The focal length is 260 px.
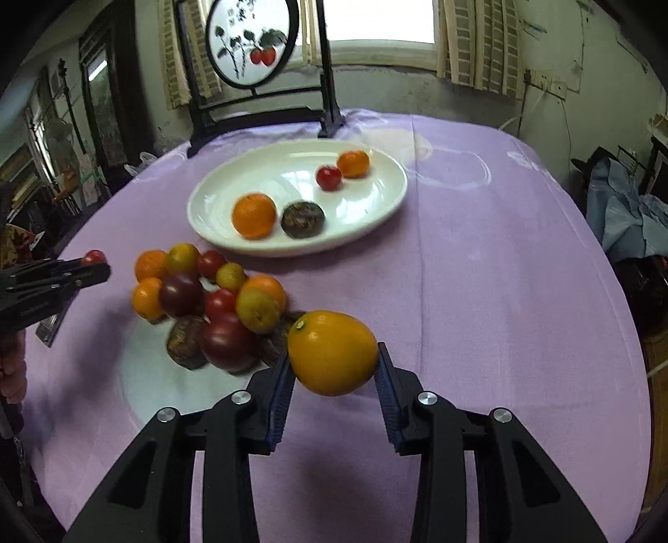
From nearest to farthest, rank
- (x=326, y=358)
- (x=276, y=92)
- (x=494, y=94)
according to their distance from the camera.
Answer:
(x=326, y=358) → (x=276, y=92) → (x=494, y=94)

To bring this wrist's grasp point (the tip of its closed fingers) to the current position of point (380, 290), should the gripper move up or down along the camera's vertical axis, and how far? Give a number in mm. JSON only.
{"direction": "up", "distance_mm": 32}

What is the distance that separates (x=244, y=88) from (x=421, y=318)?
0.577m

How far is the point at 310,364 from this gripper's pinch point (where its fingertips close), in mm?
37

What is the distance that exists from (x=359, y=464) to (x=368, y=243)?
183 mm

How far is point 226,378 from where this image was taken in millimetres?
160

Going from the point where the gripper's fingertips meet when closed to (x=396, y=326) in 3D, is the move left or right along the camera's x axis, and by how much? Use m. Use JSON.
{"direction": "right", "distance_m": 0.042}

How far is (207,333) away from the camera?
0.148 m

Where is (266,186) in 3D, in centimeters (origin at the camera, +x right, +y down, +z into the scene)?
(-9.0, -12.9, 31.4)

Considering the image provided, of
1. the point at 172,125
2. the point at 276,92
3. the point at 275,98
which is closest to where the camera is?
the point at 276,92

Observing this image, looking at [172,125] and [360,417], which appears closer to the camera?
[360,417]

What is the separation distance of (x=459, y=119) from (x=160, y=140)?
1682mm

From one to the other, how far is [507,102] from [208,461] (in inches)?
48.46

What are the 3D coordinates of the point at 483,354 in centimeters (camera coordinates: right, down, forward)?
(10.2, 4.8, 15.2)

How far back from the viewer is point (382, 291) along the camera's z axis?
199mm

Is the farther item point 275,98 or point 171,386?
point 275,98

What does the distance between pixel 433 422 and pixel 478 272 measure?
173 millimetres

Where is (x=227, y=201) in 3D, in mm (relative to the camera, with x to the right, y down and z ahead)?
(-137, -105, 295)

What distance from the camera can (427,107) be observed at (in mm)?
833

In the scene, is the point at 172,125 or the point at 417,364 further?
the point at 172,125

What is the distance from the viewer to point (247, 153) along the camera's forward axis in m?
0.331

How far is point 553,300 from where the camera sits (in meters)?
0.169

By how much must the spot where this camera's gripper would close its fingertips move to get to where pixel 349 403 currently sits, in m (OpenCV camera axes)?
(0.008, 0.036, 0.016)

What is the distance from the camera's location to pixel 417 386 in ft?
0.278

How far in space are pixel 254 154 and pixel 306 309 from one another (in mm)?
274

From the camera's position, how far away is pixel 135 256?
26.0 cm

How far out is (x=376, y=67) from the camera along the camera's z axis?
2.465 ft
